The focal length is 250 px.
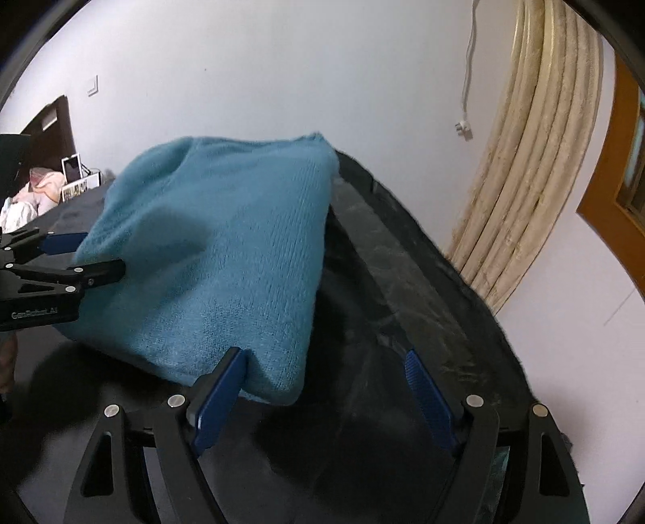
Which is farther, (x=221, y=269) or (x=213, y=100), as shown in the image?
(x=213, y=100)

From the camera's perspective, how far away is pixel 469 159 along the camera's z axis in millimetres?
770

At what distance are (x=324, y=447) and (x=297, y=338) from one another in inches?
2.24

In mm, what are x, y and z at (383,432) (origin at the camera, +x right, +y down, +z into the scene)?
(28, 74, 108)

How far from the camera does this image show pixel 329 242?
21.1 centimetres

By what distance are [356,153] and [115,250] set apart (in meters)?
0.843

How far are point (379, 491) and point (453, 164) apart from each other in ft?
3.356

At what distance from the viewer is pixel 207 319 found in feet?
0.391

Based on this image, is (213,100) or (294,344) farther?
(213,100)

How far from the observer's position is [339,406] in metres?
0.117

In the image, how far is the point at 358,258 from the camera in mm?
198

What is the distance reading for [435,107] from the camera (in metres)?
0.645

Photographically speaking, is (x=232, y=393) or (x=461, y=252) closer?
(x=232, y=393)

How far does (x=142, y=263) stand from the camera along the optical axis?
5.52 inches

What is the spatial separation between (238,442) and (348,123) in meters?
0.898

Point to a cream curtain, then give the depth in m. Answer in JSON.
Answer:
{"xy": [524, 161], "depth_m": 0.525}

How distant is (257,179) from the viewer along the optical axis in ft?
0.612

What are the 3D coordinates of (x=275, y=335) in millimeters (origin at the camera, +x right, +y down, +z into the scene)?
(-25, 24, 117)
